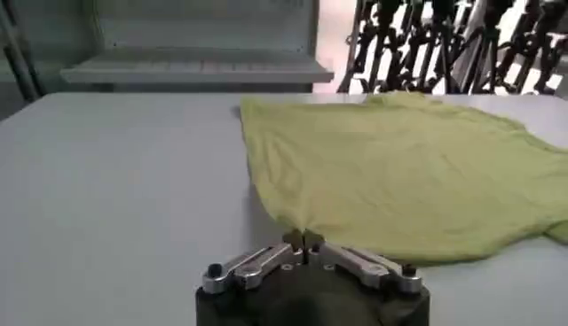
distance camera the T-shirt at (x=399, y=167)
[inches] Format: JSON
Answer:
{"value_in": 15.2}
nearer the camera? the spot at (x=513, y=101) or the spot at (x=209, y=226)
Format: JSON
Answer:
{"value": "spot at (x=209, y=226)"}
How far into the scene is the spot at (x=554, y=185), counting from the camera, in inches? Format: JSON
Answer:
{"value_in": 14.7}
